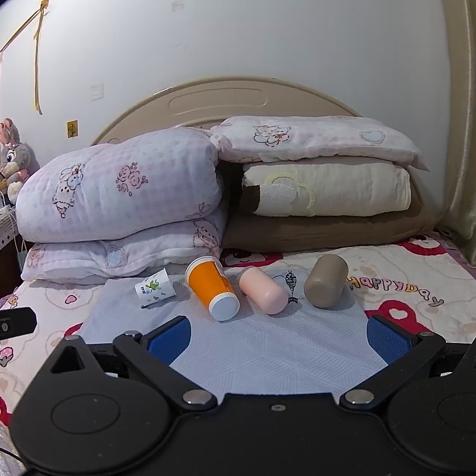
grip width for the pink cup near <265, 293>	2 inches.
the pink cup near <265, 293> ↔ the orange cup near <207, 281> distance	5 inches.
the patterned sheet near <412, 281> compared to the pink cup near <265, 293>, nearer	The pink cup.
